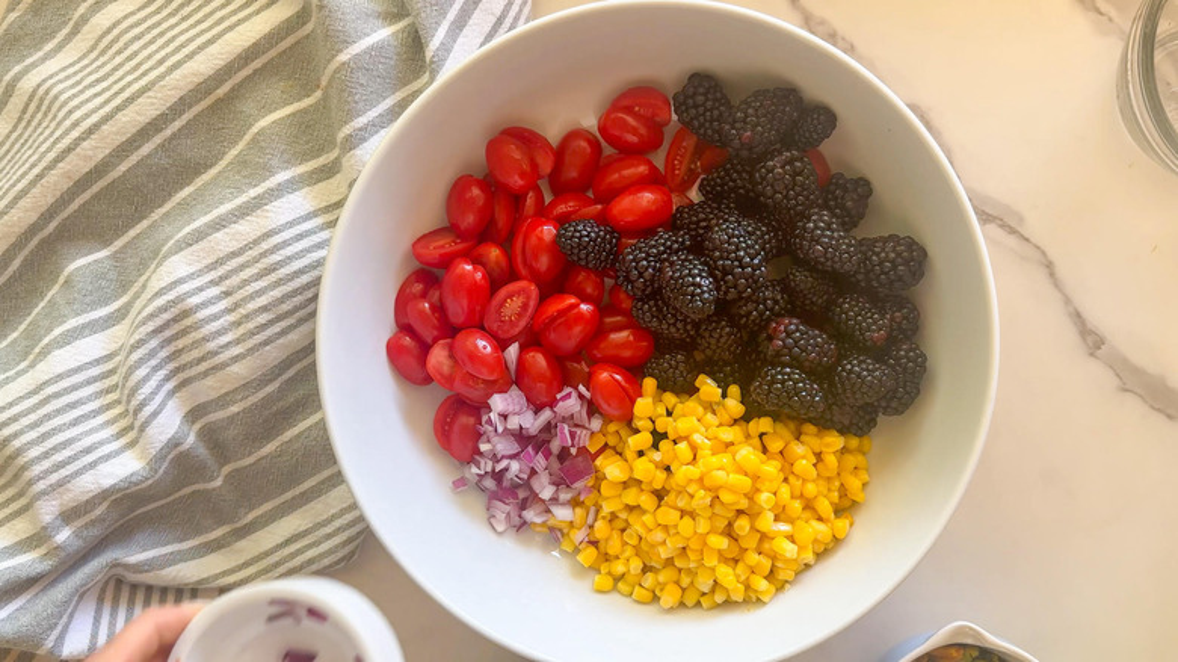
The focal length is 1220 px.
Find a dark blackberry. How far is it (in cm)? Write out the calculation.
Position in the image: (798, 346)
Edge pixels: (761, 336), (837, 357)
Span in the image = √((837 − 761)² + (357 − 336)²) = 79 px
True span ≈ 2.7 cm
Distance = focal length × true span ÷ span in the image = 1220 × 2.7 ÷ 79 = 41.7 cm
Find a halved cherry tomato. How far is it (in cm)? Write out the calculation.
Position in the image: (624, 176)
Edge pixels: (594, 186), (656, 165)
Span in the image = √((656 − 594)² + (186 − 165)²) = 65 px
True span ≈ 2.4 cm
Distance = focal length × true span ÷ span in the image = 1220 × 2.4 ÷ 65 = 45.0 cm
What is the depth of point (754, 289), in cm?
42.2
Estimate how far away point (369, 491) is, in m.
0.43
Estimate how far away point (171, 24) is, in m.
0.45
